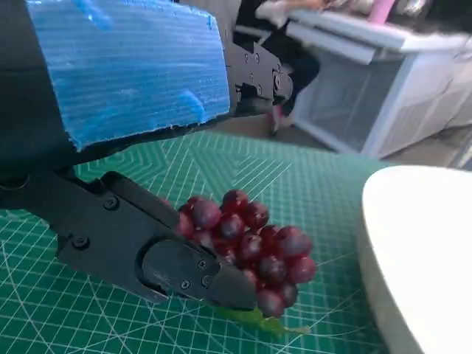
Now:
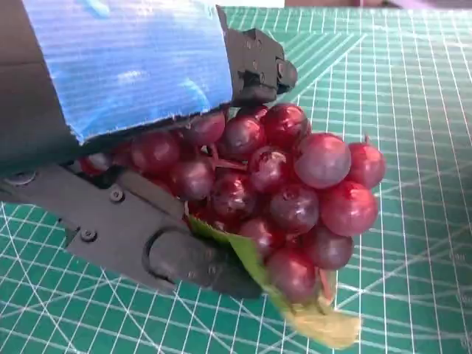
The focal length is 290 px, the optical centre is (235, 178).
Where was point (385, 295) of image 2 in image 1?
[316, 334]
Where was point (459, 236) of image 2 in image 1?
[354, 296]
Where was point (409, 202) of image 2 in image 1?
[326, 274]
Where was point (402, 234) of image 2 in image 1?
[321, 295]
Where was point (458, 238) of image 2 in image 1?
[354, 297]
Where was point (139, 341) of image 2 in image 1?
out of view
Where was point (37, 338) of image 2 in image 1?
out of view
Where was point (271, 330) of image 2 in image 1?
out of view
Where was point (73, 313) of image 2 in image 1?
out of view
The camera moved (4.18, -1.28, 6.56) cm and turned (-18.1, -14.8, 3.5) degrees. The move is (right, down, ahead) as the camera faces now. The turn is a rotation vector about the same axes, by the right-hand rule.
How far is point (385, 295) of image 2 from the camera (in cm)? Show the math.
Match in image 1: (316, 334)
Lens distortion: small
With the camera's turn undone = (316, 334) rotated by (18.1, 14.8, -3.5) degrees = (398, 233)
Parallax in y = 233 − 295 = -62 px
Pixels from centre = 233 − 178 = 55 px
Depth = (focal length × move down − pixels from centre × move ahead) ÷ parallax = (290 × (-1.28) − 55 × 6.56) ÷ (-62) = (-371.2 − 360.8) ÷ (-62) = -732 ÷ (-62) = 11.8 cm
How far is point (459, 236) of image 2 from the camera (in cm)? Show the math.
Match in image 1: (354, 296)
Lens distortion: small
With the camera's turn undone = (354, 296) rotated by (18.1, 14.8, -3.5) degrees = (446, 198)
Parallax in y = 198 − 236 = -38 px
Pixels from centre = 198 − 178 = 20 px
Depth = (focal length × move down − pixels from centre × move ahead) ÷ parallax = (290 × (-1.28) − 20 × 6.56) ÷ (-38) = (-371.2 − 131.2) ÷ (-38) = -502.4 ÷ (-38) = 13.2 cm
